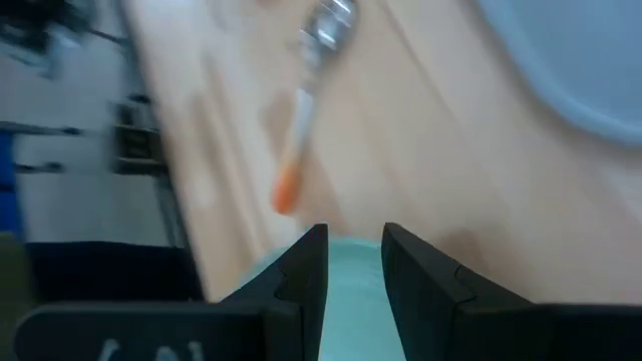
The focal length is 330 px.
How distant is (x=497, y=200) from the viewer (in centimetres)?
17.7

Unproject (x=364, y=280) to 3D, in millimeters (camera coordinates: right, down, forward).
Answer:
(27, 64, 210)

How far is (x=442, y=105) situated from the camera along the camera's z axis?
19.5 centimetres

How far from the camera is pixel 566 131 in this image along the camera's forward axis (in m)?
0.159

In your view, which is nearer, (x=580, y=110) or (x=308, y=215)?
(x=580, y=110)

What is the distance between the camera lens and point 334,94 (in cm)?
24.3

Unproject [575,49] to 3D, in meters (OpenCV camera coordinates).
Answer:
(0.120, -0.063, 0.152)

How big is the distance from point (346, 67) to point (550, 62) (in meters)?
0.128

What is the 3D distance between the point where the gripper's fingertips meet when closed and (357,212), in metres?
0.122

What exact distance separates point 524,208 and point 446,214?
4.0 cm

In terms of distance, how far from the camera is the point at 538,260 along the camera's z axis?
16.6 cm

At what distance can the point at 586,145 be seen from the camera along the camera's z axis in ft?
0.506

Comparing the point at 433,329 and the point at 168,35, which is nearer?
the point at 433,329

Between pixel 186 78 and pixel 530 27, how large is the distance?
1.099 ft

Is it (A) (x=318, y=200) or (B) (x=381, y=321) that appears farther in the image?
(A) (x=318, y=200)

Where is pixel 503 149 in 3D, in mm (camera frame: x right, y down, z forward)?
(98, -18, 176)

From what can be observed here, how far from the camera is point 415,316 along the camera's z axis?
0.075 meters

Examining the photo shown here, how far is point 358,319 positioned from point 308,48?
20.7 centimetres

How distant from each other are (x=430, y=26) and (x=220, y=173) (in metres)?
0.232

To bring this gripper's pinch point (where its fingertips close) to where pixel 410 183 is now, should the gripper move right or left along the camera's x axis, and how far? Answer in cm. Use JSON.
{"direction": "right", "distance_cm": 4.5}

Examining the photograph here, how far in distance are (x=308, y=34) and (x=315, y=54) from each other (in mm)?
19

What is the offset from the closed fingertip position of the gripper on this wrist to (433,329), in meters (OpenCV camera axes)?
(0.012, 0.012, -0.043)

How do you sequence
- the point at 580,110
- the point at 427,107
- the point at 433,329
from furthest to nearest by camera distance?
1. the point at 427,107
2. the point at 580,110
3. the point at 433,329

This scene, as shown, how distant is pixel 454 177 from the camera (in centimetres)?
19.1

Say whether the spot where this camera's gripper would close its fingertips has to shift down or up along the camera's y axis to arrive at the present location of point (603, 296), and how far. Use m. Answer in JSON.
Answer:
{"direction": "down", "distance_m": 0.035}

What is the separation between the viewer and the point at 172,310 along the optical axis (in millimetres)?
34

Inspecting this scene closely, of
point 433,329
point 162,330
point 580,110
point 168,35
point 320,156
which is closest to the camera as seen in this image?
point 162,330
